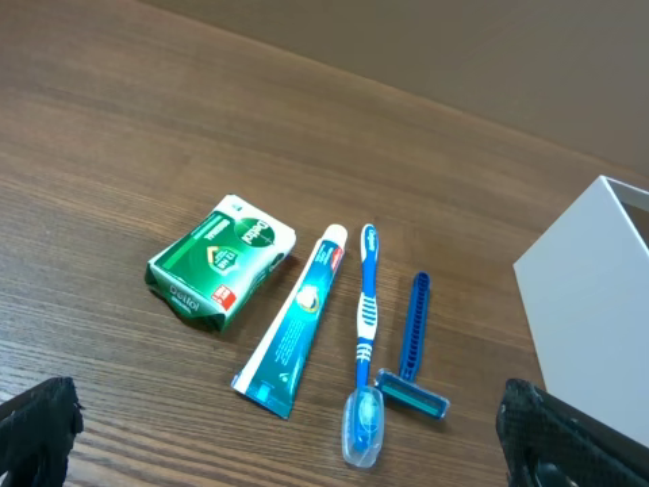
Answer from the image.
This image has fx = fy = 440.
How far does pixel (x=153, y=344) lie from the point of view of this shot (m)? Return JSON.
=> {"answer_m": 0.234}
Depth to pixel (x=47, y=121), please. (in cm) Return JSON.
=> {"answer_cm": 32.7}
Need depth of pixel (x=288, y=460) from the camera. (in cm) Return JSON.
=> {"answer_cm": 21.7}
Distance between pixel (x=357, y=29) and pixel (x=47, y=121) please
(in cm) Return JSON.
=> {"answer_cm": 37.3}
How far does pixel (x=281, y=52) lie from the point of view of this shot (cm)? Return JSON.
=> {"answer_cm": 55.5}
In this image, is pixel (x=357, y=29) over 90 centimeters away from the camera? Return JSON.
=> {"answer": false}
